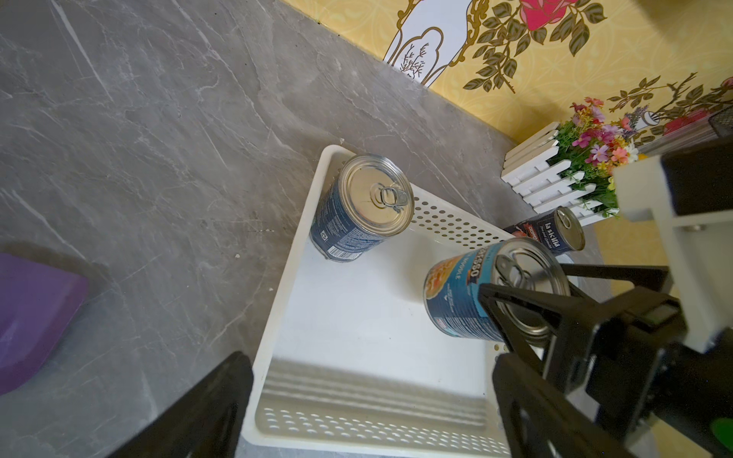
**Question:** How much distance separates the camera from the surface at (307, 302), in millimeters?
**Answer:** 298 millimeters.

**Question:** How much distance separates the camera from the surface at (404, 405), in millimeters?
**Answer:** 311 millimeters.

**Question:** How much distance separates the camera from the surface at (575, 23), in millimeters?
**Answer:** 463 millimeters.

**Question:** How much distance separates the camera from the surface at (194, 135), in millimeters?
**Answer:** 304 millimeters.

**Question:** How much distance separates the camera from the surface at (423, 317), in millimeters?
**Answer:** 362 millimeters.

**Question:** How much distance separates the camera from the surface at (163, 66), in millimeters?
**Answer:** 313 millimeters.

